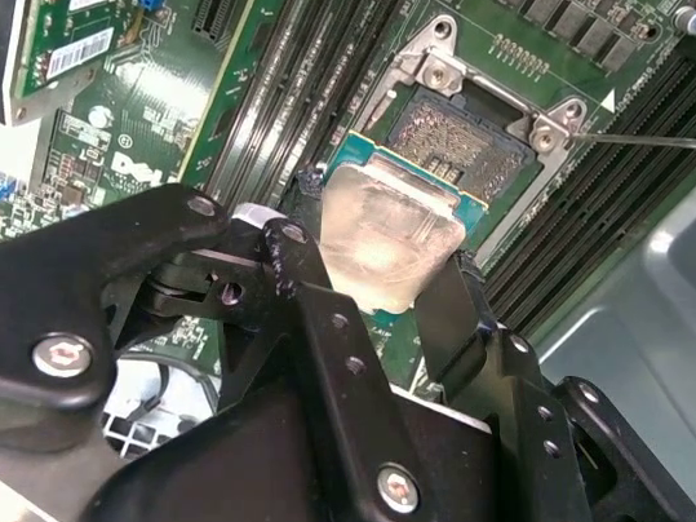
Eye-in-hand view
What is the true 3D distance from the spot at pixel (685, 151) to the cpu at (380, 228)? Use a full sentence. distance from the spot at pixel (685, 151) to the cpu at (380, 228) is roughly 12.9 cm
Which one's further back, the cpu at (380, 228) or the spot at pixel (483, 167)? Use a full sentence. Out of the cpu at (380, 228) and the spot at pixel (483, 167), the one further from the camera is the spot at pixel (483, 167).
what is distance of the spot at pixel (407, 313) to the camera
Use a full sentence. The spot at pixel (407, 313) appears at a camera distance of 23.5 cm.
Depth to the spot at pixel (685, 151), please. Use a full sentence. The depth of the spot at pixel (685, 151) is 19.0 cm.
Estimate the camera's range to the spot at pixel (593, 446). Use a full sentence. The camera is separated from the spot at pixel (593, 446) by 10.2 cm.
